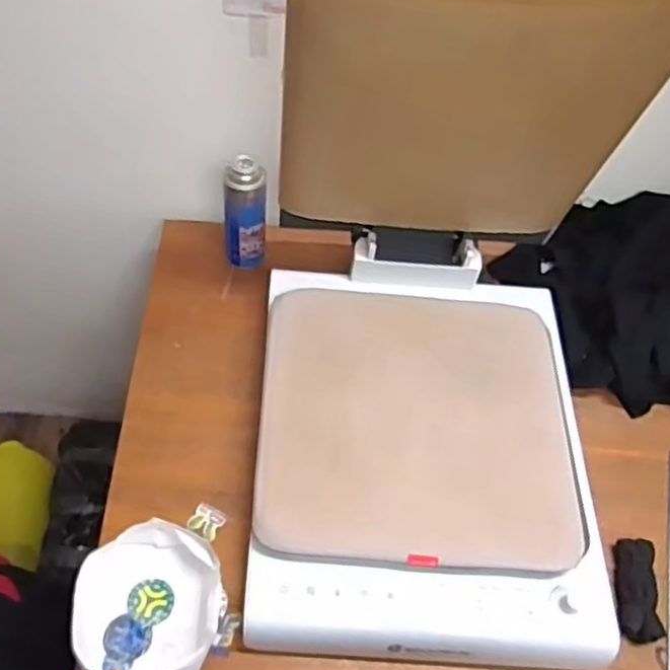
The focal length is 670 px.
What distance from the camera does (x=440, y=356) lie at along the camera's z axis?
0.885 meters

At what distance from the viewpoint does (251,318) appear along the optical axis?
1.059 metres

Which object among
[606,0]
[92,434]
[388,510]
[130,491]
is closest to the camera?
[606,0]

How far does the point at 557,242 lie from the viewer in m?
1.183

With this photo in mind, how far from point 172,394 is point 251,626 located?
0.367 meters

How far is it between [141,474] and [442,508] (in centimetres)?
40.0

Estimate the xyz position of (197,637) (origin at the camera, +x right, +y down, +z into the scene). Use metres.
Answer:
(-0.160, 0.349, 0.720)

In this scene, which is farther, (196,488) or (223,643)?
(196,488)

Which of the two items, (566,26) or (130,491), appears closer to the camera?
(566,26)

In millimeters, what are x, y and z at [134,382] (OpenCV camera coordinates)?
(-292, 72, 941)

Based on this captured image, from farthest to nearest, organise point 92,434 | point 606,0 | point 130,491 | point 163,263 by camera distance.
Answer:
point 92,434 > point 163,263 > point 130,491 > point 606,0

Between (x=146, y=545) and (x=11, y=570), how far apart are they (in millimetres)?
407

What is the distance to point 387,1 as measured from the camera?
697 mm

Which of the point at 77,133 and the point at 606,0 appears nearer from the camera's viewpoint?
the point at 606,0

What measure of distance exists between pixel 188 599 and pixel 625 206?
923 mm

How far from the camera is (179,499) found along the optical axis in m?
0.851

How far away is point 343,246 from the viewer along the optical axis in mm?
1134

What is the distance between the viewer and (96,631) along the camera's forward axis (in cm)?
71.5

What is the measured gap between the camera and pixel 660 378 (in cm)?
98.7

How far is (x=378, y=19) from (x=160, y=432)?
565mm

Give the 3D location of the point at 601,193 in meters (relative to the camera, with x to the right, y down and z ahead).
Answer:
(0.433, -0.223, 1.177)

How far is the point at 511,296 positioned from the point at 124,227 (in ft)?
3.981

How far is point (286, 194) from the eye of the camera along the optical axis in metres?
0.958
